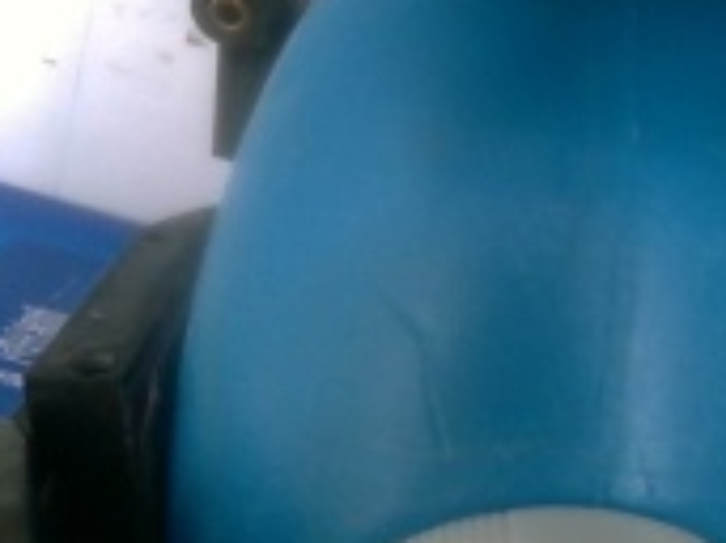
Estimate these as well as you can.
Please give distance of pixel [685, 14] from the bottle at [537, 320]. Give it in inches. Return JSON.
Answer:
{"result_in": 1.1}
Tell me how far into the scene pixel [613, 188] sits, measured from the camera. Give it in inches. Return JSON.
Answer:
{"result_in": 2.7}
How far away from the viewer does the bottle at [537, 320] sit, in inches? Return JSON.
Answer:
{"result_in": 2.6}
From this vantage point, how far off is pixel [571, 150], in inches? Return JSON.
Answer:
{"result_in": 2.7}
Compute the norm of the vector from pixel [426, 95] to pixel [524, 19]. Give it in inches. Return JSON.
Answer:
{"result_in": 0.4}
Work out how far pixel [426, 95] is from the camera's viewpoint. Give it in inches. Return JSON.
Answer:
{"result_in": 2.8}
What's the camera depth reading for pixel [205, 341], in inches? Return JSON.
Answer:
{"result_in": 3.1}
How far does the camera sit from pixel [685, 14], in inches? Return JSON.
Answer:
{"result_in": 2.8}
